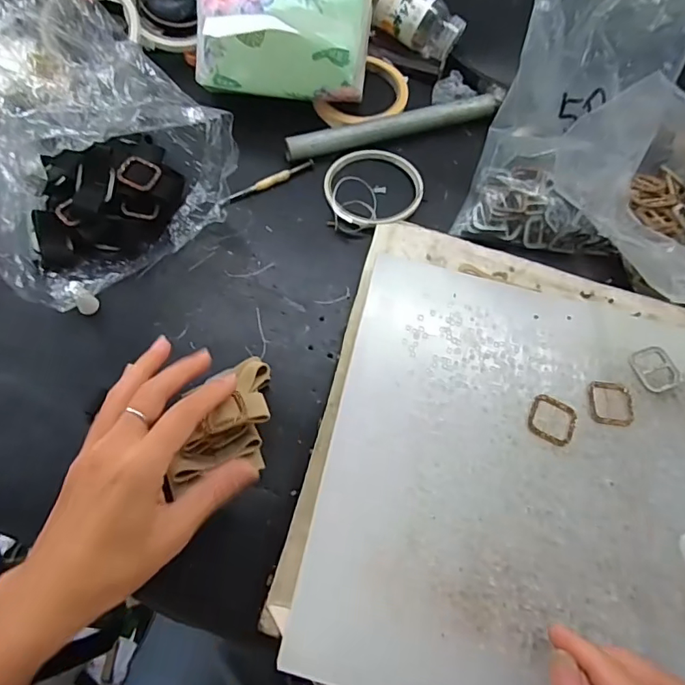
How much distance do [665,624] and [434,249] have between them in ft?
0.87

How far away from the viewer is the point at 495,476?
30.8 cm

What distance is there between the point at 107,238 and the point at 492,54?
0.41m

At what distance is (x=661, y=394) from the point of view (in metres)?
0.34

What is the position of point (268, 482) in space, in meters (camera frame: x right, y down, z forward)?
(-0.050, 0.093, 0.334)

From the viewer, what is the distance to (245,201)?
1.369 ft

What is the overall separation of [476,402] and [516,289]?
95 millimetres

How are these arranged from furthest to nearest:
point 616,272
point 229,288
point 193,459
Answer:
1. point 616,272
2. point 229,288
3. point 193,459

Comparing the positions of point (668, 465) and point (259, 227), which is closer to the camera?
point (668, 465)

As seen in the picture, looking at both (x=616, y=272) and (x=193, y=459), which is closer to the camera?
(x=193, y=459)

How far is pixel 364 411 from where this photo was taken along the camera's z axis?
1.024 ft

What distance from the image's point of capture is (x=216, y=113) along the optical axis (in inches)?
12.99

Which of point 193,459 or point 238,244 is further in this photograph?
point 238,244

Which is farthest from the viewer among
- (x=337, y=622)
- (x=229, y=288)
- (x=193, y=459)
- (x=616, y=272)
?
(x=616, y=272)

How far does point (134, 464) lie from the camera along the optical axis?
250 mm

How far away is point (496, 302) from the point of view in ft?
1.16

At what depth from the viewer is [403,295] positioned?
1.133 ft

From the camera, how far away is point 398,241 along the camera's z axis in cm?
38.7

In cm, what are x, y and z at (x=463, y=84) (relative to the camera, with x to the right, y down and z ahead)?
(11.9, -25.6, 48.6)

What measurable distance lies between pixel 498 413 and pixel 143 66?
0.34 m

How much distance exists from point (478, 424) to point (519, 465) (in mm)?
33

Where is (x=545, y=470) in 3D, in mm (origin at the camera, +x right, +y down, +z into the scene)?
(122, 77, 312)

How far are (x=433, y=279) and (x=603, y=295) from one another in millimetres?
139
